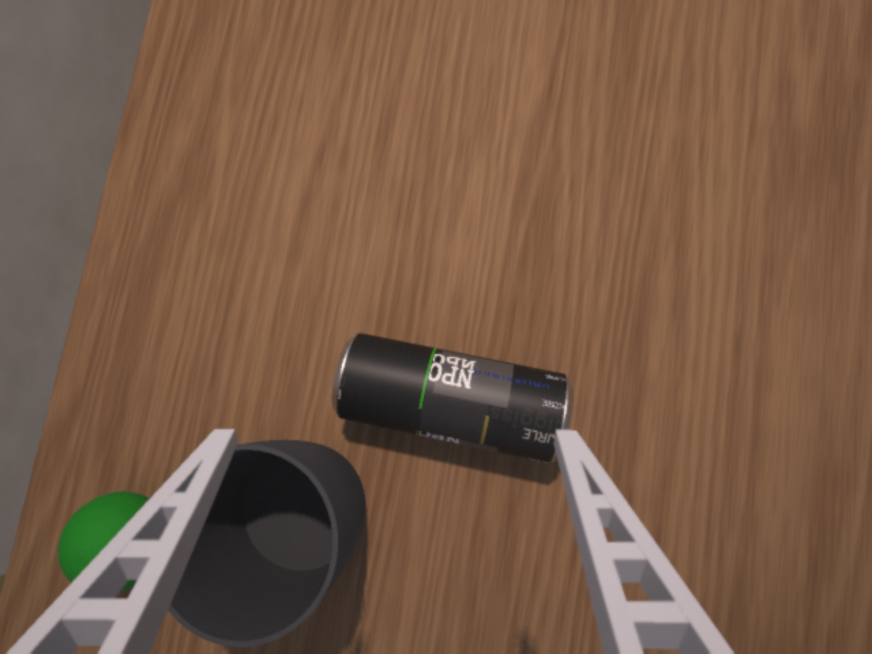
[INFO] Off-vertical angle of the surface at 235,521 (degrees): 7
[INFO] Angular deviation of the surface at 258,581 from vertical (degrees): 5
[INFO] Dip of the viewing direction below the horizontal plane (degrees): 81
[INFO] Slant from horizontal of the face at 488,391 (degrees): 14
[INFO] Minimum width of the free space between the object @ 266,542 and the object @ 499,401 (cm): 2.0
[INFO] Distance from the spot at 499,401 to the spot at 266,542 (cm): 17.7
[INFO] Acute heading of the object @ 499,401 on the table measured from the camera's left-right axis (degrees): 12
